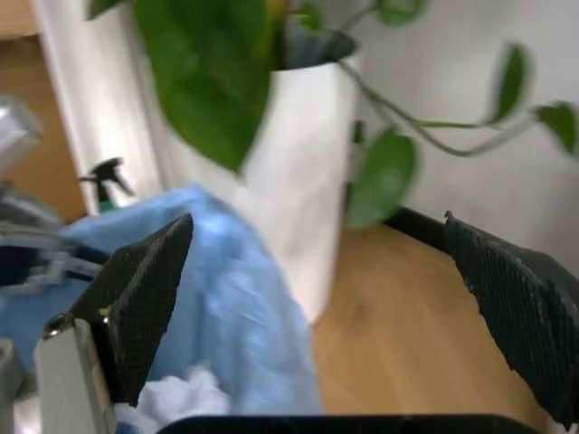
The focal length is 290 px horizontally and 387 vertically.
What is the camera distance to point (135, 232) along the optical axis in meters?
0.26
